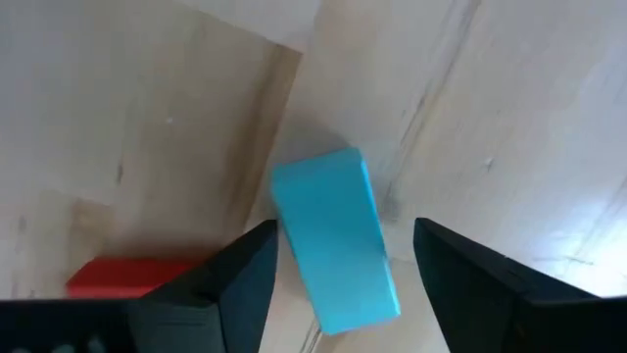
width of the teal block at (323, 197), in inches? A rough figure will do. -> For the teal block at (323, 197), the width is 1 inch.
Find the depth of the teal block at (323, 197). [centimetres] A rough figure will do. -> The camera sees the teal block at (323, 197) at a depth of 9 centimetres.
